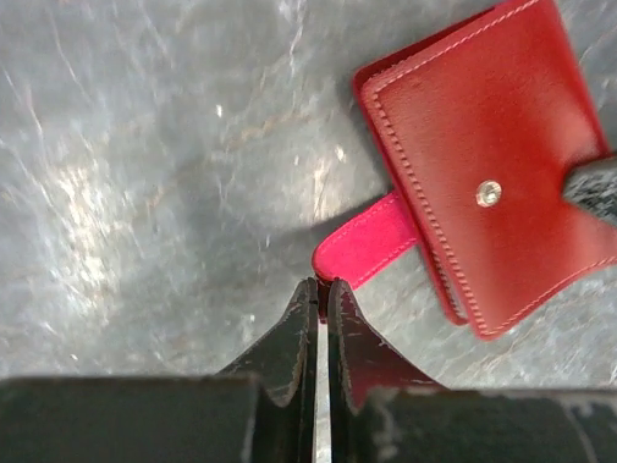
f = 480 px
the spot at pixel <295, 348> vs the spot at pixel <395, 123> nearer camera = spot at pixel <295, 348>
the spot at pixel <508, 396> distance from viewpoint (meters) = 0.03
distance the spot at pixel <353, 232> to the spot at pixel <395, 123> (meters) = 0.04
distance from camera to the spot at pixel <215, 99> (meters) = 0.15
